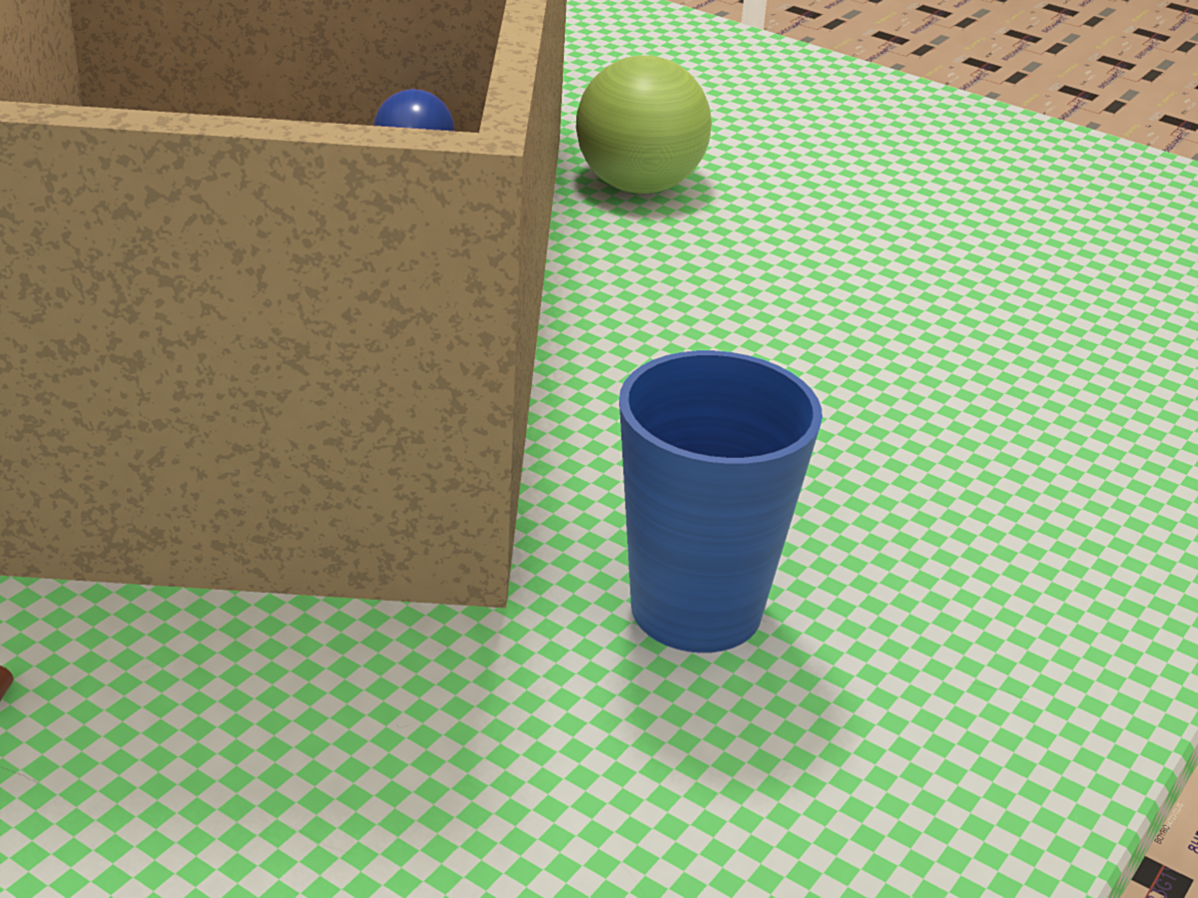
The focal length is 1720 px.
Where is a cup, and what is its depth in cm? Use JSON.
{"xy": [710, 504], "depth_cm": 53.2}
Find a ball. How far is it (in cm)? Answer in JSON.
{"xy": [643, 124], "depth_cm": 81.0}
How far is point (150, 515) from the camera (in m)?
0.572
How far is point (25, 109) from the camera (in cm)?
49.9
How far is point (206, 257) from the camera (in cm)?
51.5
